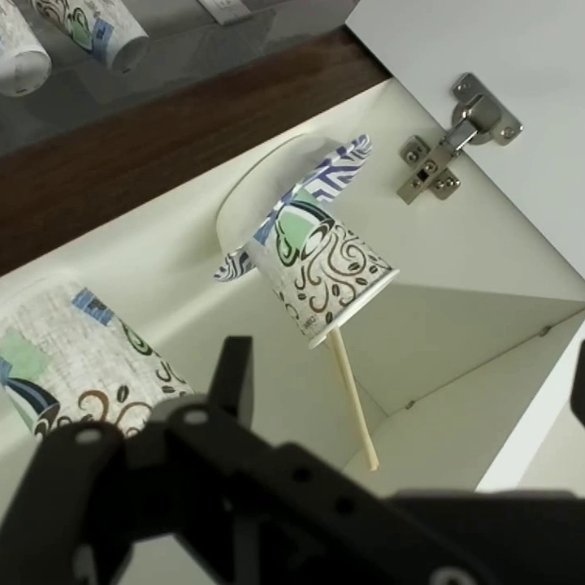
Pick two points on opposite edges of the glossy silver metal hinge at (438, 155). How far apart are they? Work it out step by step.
True size ≈ 10.9 cm
Opposite edges: (399, 194), (496, 99)
Size in the image = √((496 - 399)² + (194 - 99)²) = 136 px
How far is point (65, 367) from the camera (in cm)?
28.3
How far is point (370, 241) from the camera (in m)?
0.570
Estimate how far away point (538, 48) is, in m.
0.396
